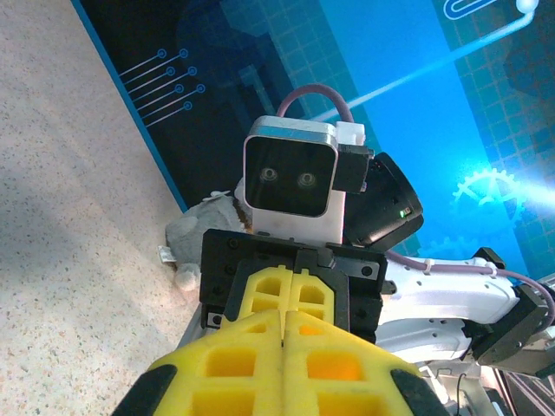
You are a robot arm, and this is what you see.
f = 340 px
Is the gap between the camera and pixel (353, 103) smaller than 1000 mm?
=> yep
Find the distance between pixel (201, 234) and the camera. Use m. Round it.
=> 0.51 m
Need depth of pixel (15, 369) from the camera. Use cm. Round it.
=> 23 cm
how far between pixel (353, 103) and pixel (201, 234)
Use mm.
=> 395 mm
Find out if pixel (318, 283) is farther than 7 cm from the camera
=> yep
